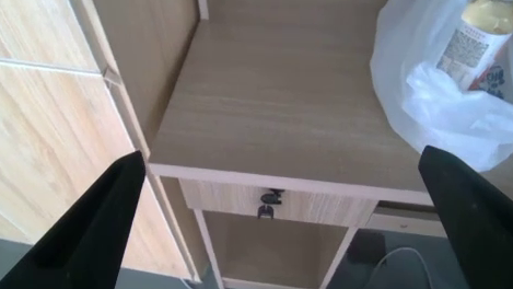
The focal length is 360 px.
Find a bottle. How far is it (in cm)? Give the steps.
Pixel: (493, 12)
Edges: (464, 9), (509, 39)
Size in pixels = sqrt((509 - 464)^2 + (39 - 9)^2) = 54 px
True size ≈ 6.4 cm
Depth = focal length * true size / size in pixels = 360 * 6.4 / 54 = 42.7 cm
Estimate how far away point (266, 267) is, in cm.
100.5
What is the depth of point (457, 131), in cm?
39.8
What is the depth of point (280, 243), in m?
1.041
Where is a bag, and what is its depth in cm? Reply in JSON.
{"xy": [474, 124], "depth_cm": 40.1}
